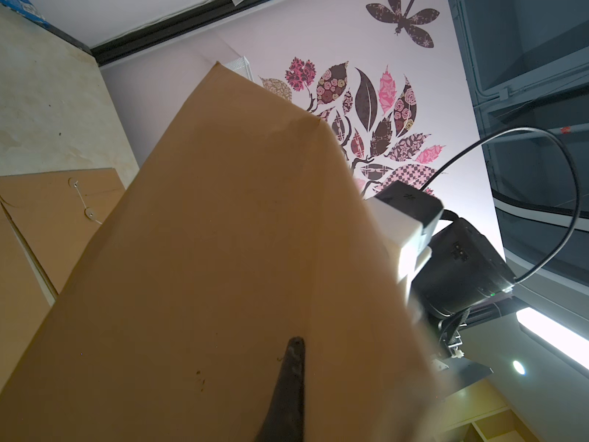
From the camera's point of view, is the point at (238, 59) more than 500 mm away?
Answer:
yes
From the camera's point of view, is the point at (129, 94) more than 310 mm away?
Answer:
yes
From the camera's point of view, is the point at (443, 127) more than 400 mm away?
Answer:
yes
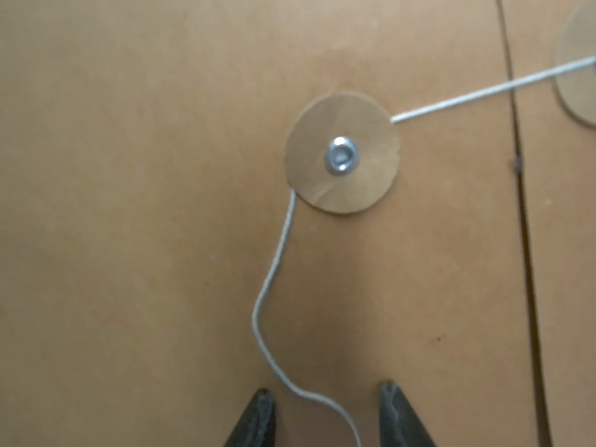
From the camera's point of view, is the point at (116, 326) more than 150 mm away?
Answer:
no
From the camera's point of view, is the point at (221, 444) more than 50 mm away?
Answer:
yes
From the camera's point of view, is the point at (390, 158) more than 37 mm away?
Answer:
yes
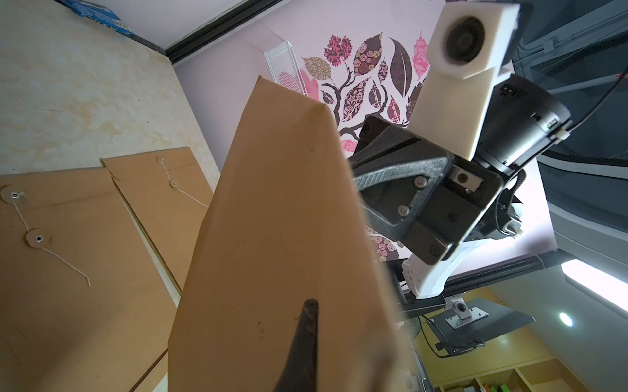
From the camera's point of view, is the point at (345, 103) more than 2000 mm away?
Answer:
no
From the camera's point of view, is the point at (148, 168) more than 600 mm away?
Answer:
no
From the camera's point of view, is the point at (437, 130) more than 84 mm away?
Answer:
yes
